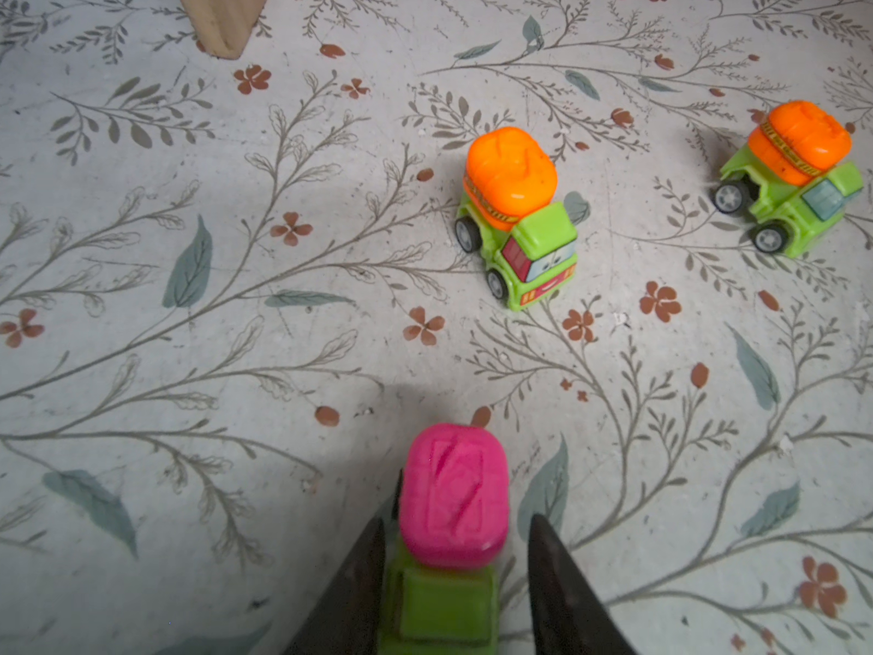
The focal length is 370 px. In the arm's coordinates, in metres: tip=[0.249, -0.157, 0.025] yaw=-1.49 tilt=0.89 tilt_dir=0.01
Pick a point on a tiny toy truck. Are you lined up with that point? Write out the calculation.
Tiny toy truck: at (446, 607)
Where the gripper would land if lowered straight down: (453, 540)
Gap right in the image ≈ -0.003 m
Gap up in the image ≈ -0.011 m
Image right, in the arm's axes = (cos(yaw), sin(yaw)) = (cos(-1.49), sin(-1.49)) = (0.081, -0.997)
Image up, in the arm's axes = (-sin(yaw), cos(yaw)) = (0.997, 0.081)
Move = gap right × image right + gap up × image up = -0.003 × (0.081, -0.997) + (-0.011) × (0.997, 0.081) = (-0.011, 0.002) m
Target = tip + move = (0.249, -0.157) + (-0.011, 0.002) = (0.238, -0.155) m
Distance to move = √((-0.011)² + 0.002²) = 0.011 m
Lined up (within 0.02 m)? 0.011 < 0.02, so yes
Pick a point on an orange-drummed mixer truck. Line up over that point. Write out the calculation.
Orange-drummed mixer truck: at (516, 216)
Where the gripper would land if lowered straight down: (453, 540)
Gap right in the image ≈ 0.019 m
Gap up in the image ≈ 0.086 m
Image right, in the arm's axes = (cos(yaw), sin(yaw)) = (cos(-1.49), sin(-1.49)) = (0.081, -0.997)
Image up, in the arm's axes = (-sin(yaw), cos(yaw)) = (0.997, 0.081)
Move = gap right × image right + gap up × image up = 0.019 × (0.081, -0.997) + 0.086 × (0.997, 0.081) = (0.087, -0.012) m
Target = tip + move = (0.249, -0.157) + (0.087, -0.012) = (0.336, -0.169) m
Distance to move = √(0.087² + (-0.012)²) = 0.088 m
Lined up before moving (within 0.02 m)? 0.088 ≥ 0.02, so no
